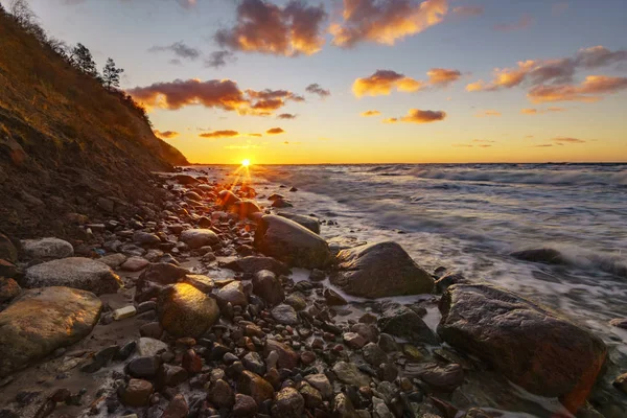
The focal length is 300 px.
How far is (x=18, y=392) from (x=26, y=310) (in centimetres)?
61

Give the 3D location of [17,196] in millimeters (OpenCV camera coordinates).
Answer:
(-4018, -163, 4012)

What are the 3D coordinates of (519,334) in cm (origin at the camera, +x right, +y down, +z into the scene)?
(194, 118, 278)

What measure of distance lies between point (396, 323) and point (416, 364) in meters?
0.52

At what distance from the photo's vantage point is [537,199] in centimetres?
1545

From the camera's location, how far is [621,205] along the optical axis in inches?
513

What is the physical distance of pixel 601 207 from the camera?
12586 millimetres

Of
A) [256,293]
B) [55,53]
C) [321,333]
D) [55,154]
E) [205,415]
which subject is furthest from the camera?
[55,53]

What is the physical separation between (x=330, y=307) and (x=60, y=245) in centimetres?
341

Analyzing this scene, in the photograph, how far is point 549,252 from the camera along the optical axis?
631 cm

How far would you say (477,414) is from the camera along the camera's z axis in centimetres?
218

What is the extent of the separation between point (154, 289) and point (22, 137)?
13.4 ft

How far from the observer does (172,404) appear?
1.89 metres

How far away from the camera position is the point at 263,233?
5430mm

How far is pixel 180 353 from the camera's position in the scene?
2389 mm

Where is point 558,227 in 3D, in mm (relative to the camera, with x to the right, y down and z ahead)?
(7618, 569, 9195)

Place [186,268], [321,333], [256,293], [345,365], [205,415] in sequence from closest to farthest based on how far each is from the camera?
[205,415]
[345,365]
[321,333]
[256,293]
[186,268]

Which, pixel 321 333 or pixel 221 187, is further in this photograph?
pixel 221 187

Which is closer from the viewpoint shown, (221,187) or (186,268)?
(186,268)

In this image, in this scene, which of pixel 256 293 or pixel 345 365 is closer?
pixel 345 365

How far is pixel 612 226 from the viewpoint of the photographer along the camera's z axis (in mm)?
9211

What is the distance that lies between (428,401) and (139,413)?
2095 millimetres

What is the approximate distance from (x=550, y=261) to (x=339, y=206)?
29.1 feet
